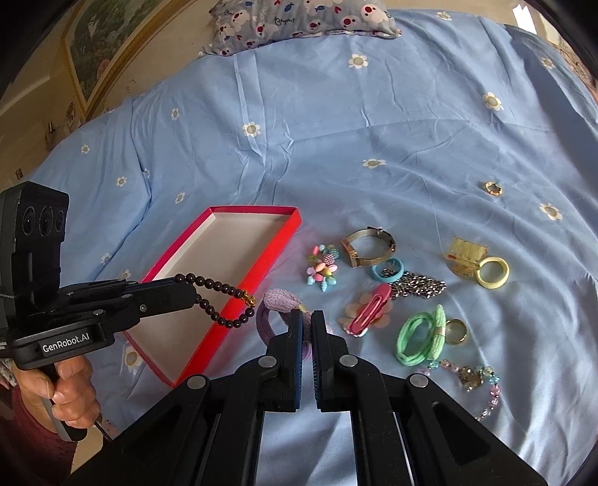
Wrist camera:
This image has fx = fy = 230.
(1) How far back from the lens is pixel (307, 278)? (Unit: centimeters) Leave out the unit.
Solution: 26.2
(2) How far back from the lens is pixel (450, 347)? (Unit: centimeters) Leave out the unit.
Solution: 14.8
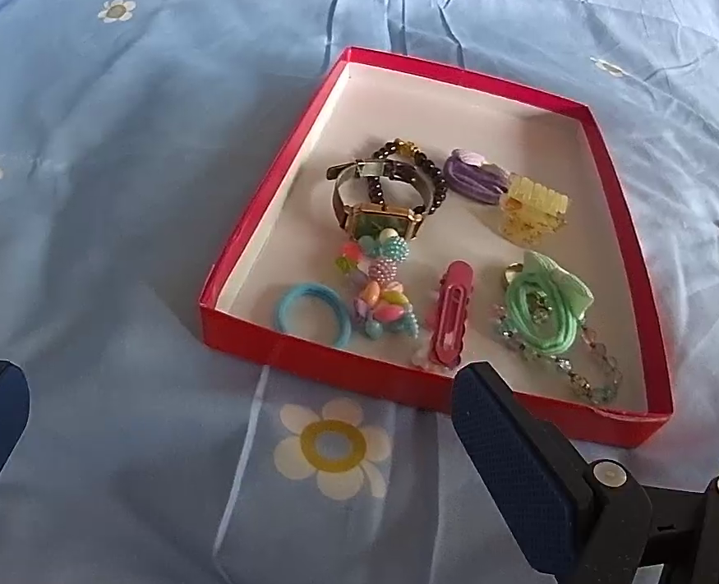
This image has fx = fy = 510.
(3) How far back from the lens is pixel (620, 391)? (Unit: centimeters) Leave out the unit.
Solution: 22.0
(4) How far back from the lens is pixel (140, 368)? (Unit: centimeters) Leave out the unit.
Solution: 19.9
